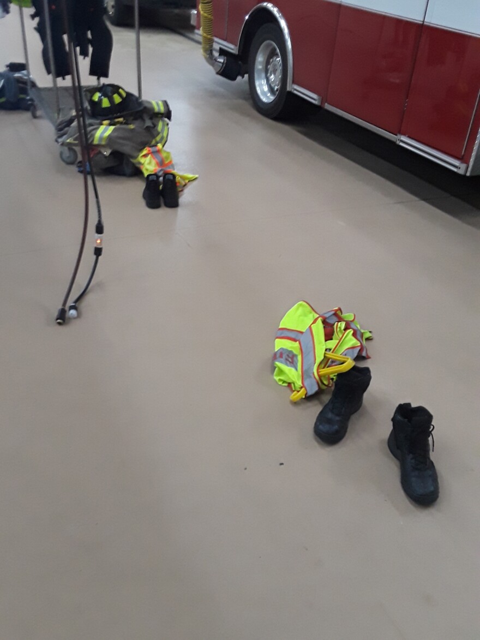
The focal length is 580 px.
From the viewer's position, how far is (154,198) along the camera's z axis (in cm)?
392

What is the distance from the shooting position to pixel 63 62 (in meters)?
4.82

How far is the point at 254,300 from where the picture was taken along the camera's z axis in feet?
9.91

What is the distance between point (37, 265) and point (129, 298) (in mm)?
629

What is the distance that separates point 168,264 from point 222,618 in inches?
80.0

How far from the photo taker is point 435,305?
310 cm

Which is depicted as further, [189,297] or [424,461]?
[189,297]

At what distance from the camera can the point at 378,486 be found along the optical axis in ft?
6.81

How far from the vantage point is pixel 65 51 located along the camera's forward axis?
4.82 metres

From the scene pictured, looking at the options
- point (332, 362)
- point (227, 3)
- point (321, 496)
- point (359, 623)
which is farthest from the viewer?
point (227, 3)

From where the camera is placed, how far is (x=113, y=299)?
2.94 m

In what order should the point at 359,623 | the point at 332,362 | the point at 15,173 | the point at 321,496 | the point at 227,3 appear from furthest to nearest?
1. the point at 227,3
2. the point at 15,173
3. the point at 332,362
4. the point at 321,496
5. the point at 359,623

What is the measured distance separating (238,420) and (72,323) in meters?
0.99

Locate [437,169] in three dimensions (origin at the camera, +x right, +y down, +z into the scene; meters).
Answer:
(1.69, -1.28, 4.93)

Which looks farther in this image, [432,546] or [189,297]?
[189,297]

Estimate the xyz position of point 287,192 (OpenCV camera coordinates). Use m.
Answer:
(0.35, -0.94, 4.28)

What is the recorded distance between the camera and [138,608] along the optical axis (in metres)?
1.66

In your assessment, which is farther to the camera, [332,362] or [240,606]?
[332,362]

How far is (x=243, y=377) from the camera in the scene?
2525 mm

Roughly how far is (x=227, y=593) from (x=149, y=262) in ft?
6.54

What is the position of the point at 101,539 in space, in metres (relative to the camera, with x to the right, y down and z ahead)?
(-0.44, 0.69, 1.83)

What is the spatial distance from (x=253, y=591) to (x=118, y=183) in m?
3.27

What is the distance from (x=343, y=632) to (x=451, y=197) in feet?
11.7
